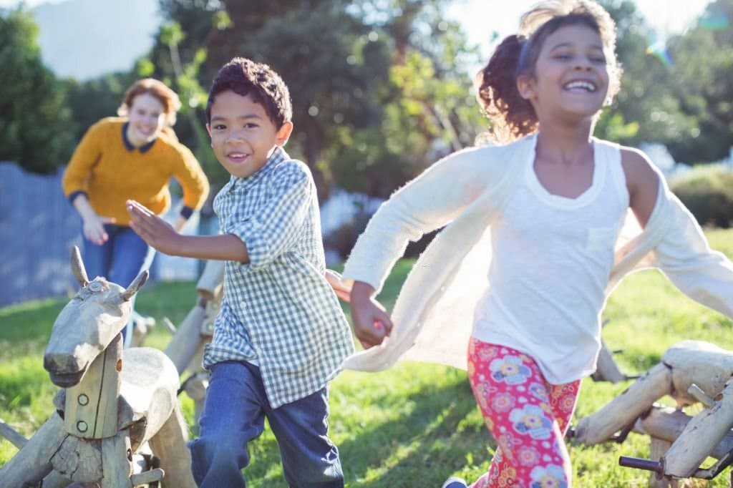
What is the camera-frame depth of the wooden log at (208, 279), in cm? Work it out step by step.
Edges: (220, 260), (205, 295)
True size across the view ≈ 22.5 cm
Size in pixels = √((220 − 205)² + (295 − 260)²) = 38 px
Focal length ≈ 850 px
Depth = focal length × true size / size in pixels = 850 × 22.5 / 38 = 503.3 cm
